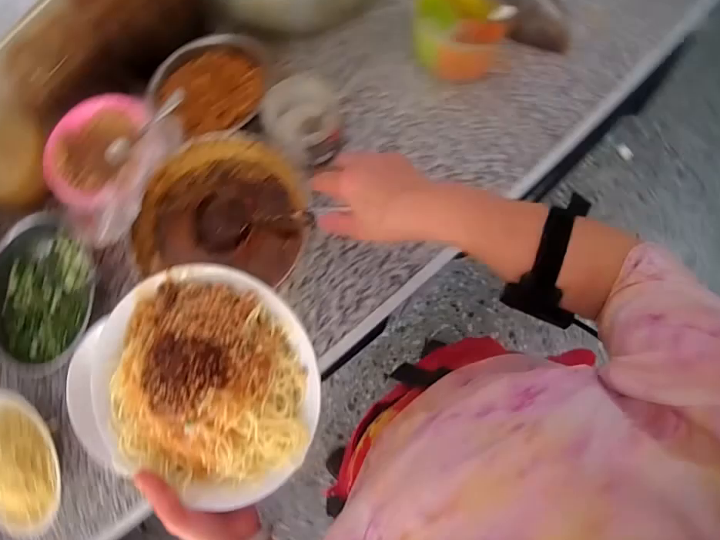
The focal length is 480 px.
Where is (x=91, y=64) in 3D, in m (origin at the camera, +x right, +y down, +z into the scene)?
(-0.330, -0.272, 0.494)

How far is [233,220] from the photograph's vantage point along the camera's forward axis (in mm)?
528

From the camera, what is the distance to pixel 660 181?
1.37 metres

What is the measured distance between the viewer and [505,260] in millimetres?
349

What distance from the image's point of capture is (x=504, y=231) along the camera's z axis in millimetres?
344

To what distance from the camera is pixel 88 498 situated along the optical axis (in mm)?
508

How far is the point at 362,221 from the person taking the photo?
382 millimetres

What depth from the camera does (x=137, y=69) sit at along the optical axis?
24.39 inches

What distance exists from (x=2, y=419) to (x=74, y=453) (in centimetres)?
11.2

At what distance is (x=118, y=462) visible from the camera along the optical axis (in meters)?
0.34

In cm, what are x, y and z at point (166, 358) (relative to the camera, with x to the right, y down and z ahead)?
(-13.8, 6.2, 31.4)

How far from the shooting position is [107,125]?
50.6 centimetres

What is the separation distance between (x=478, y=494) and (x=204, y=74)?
1.899ft

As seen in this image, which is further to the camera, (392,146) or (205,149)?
(392,146)

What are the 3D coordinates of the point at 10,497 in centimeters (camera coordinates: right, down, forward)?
(-44.6, 29.2, 43.7)

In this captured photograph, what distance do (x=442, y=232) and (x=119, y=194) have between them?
35.5cm

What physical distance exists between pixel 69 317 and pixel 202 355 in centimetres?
34.9

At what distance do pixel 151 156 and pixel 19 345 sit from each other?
317mm

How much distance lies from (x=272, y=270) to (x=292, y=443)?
0.733 feet
